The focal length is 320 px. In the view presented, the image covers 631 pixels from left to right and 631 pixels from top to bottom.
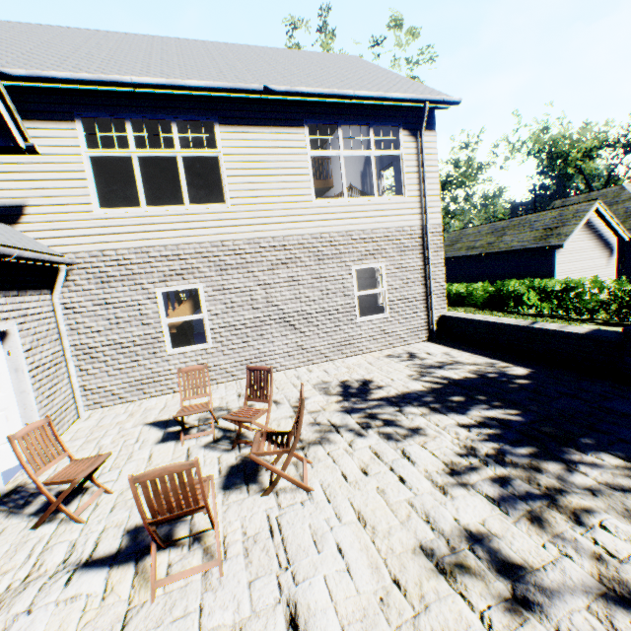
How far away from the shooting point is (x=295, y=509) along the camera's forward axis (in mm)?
3439

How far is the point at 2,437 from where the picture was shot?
16.2 ft

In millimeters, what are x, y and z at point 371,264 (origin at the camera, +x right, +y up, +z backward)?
(1588, 1447, -8992)

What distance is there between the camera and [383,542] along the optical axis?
2.90m

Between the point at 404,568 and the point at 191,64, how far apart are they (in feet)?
36.6

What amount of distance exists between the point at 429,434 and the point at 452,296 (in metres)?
19.0

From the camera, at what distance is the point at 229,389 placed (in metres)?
7.48

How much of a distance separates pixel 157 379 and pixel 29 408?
8.15ft

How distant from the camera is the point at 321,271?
8.57m

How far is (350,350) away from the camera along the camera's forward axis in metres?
9.06

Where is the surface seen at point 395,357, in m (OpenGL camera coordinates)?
(2.17, -1.13, -8.52)

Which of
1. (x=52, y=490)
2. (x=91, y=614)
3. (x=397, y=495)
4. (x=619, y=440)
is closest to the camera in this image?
(x=91, y=614)

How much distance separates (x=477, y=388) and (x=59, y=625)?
6236 millimetres

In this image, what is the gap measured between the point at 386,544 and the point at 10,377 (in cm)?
607

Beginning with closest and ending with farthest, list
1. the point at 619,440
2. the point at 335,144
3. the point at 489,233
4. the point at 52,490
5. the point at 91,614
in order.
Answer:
1. the point at 91,614
2. the point at 619,440
3. the point at 52,490
4. the point at 335,144
5. the point at 489,233

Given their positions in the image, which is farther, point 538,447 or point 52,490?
point 52,490

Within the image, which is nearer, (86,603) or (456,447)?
(86,603)

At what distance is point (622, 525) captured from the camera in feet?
9.18

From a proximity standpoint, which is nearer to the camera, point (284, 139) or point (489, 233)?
point (284, 139)

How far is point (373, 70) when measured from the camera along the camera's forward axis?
11.2m

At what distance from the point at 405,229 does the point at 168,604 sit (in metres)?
9.12

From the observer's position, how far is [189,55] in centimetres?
925

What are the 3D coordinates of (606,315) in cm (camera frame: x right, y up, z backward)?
(1325, -2, -1435)
